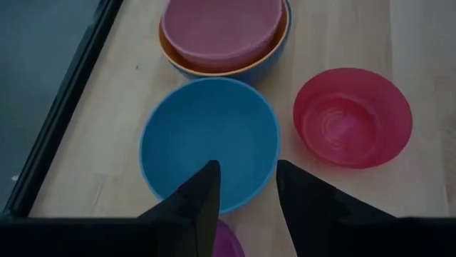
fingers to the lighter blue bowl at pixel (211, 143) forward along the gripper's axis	18.9 centimeters
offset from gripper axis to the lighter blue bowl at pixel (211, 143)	Left 3.6 centimeters, down 6.5 centimeters
